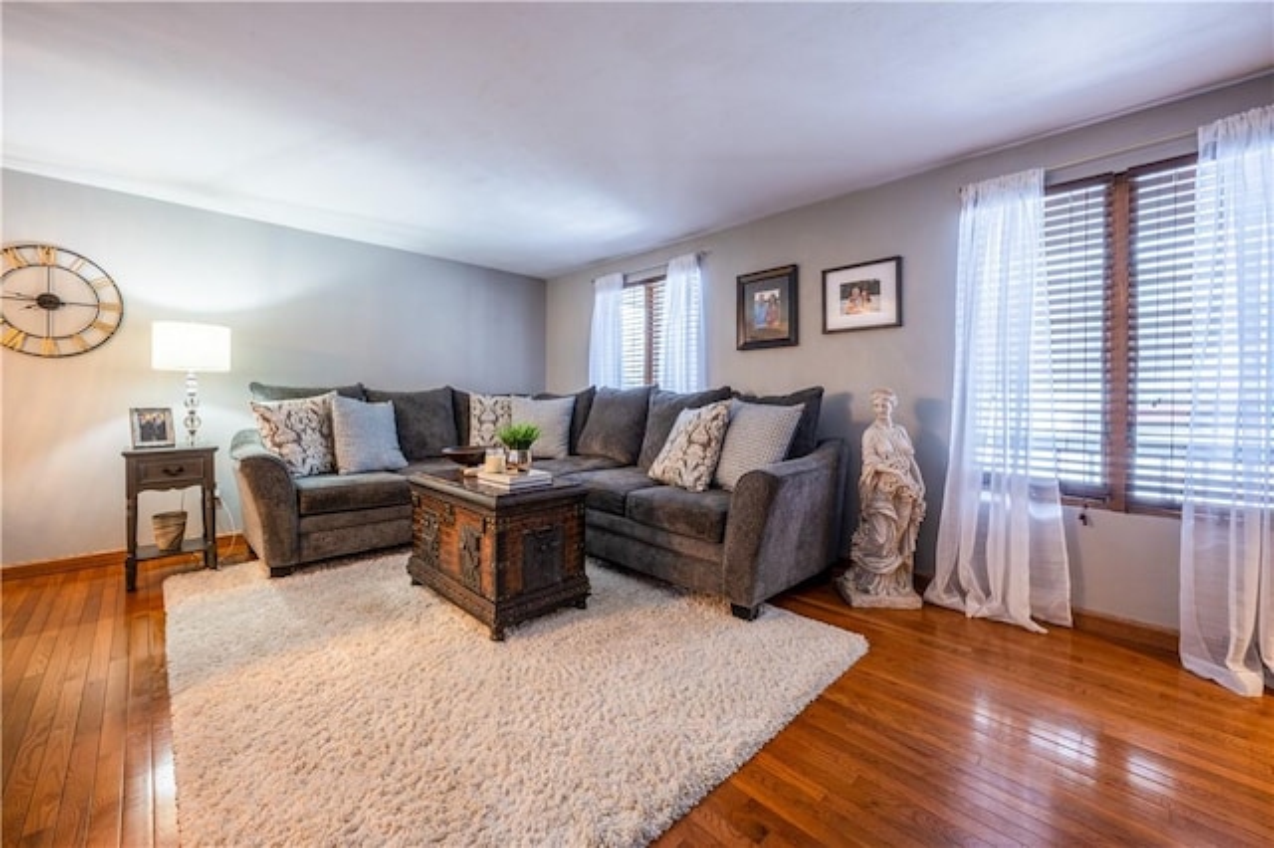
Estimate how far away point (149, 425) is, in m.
2.94
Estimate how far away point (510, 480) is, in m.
2.31
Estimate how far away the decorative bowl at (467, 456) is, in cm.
256.4
